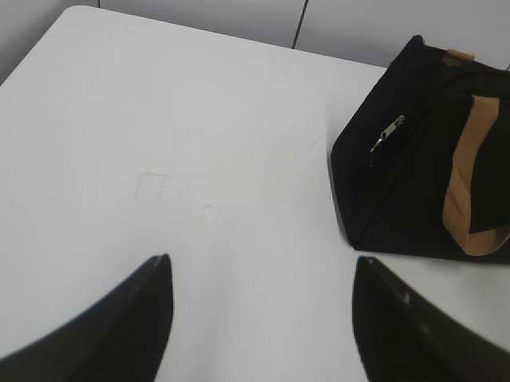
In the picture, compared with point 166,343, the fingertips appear higher.
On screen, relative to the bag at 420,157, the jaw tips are lower.
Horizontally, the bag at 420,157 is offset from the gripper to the right.
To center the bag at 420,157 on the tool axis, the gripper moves 13 cm to the right and 2 cm down.
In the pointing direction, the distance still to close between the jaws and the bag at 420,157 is 21 cm.
